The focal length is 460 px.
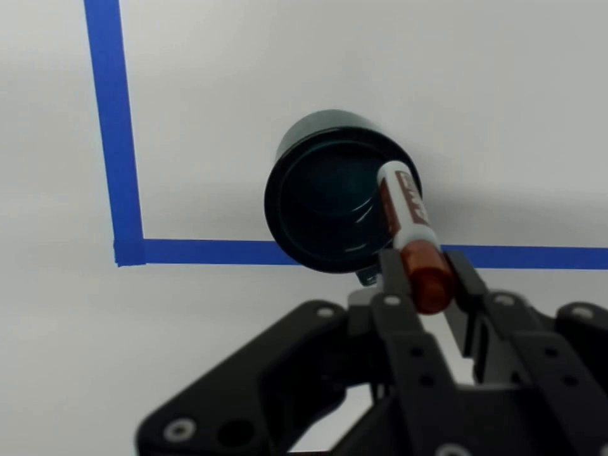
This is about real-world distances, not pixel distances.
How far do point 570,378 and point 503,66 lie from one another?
1.085 feet

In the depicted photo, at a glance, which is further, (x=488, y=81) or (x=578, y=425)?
(x=488, y=81)

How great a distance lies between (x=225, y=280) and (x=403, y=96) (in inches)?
8.83

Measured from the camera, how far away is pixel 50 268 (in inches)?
16.53

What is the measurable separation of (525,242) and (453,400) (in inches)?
15.26

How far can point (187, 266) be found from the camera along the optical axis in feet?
1.39

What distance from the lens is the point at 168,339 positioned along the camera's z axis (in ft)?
1.50

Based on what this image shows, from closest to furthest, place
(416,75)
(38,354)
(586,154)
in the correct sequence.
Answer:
(416,75)
(586,154)
(38,354)

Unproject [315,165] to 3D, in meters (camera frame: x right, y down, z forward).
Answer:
(0.010, -0.049, 0.368)

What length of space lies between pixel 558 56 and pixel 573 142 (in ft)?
0.25

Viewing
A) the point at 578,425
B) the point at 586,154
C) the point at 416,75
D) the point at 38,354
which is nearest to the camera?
the point at 578,425

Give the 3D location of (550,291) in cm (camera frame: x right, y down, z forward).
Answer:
(24.4, 6.3, 44.6)

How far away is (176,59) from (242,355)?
30.1 cm

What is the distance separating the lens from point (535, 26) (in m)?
0.35

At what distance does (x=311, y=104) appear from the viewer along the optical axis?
36.7 centimetres

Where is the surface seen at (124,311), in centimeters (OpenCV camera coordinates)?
(-16.5, 7.7, 44.1)

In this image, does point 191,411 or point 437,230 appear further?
point 437,230

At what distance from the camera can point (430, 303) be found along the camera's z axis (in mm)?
145

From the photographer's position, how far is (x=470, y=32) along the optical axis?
34.7cm

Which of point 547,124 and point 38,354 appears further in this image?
point 38,354

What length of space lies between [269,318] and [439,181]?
0.20 meters

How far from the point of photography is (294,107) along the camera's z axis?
1.205 ft

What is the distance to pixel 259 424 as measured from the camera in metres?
0.09
